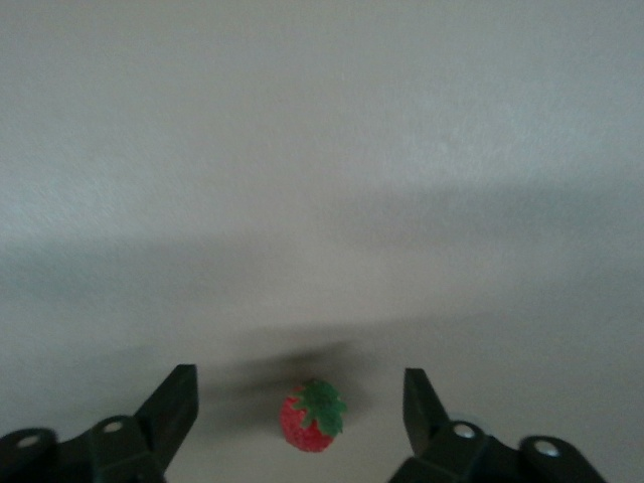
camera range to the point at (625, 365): 215 millimeters
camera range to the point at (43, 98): 184 millimeters
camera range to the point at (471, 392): 211 millimeters
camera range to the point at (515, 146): 199 millimeters
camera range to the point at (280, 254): 197 millimeters
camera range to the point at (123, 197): 190 millimeters
